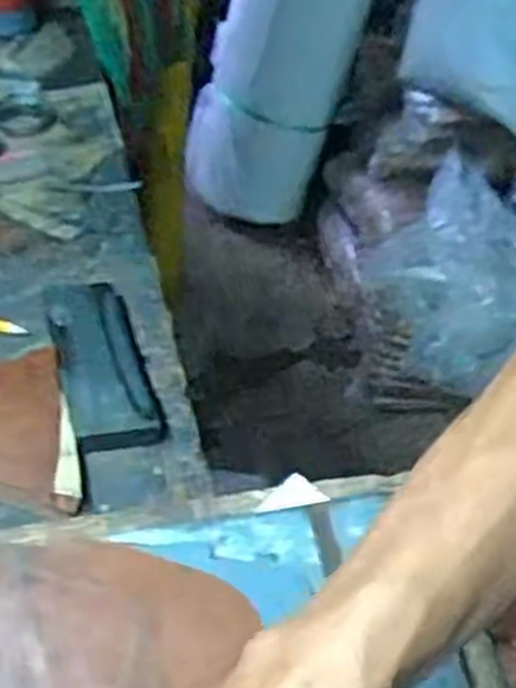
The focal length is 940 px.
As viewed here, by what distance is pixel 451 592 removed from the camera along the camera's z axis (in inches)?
12.80

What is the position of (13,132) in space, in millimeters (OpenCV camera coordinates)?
(-222, -190, 864)

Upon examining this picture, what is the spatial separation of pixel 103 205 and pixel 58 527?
367mm

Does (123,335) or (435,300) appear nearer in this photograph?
(123,335)

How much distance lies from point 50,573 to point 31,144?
1.656ft

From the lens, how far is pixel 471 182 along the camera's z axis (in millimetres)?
1730

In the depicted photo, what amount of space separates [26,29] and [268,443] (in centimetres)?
98.4

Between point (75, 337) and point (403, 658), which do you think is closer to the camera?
point (403, 658)

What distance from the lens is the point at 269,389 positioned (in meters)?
1.826

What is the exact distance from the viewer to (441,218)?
1.755 m

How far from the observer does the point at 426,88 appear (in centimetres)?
188.1

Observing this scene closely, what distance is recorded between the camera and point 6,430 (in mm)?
547

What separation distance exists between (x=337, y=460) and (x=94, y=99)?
1.056m

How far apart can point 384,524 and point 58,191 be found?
21.16 inches

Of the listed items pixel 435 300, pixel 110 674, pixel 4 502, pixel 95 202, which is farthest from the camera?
pixel 435 300

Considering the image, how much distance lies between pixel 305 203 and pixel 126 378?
1644mm

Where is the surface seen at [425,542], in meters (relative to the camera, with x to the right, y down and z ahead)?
(0.060, 0.071, 0.332)

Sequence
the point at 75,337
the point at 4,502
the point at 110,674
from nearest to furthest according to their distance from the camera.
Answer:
the point at 110,674
the point at 4,502
the point at 75,337

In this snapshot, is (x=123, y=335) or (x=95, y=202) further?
(x=95, y=202)

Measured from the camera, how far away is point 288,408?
1.801 m

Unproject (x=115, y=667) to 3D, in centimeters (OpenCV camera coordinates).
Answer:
(-6.5, 14.7, 41.6)

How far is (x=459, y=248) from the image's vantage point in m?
1.676

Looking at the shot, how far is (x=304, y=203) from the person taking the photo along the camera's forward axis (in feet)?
7.199
